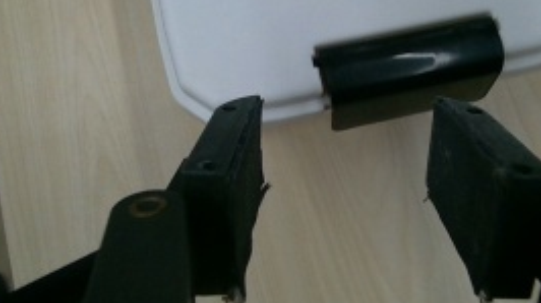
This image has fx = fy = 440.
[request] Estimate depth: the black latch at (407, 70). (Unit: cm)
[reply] 16.3 cm.
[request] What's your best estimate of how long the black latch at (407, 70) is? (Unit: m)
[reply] 0.068 m.
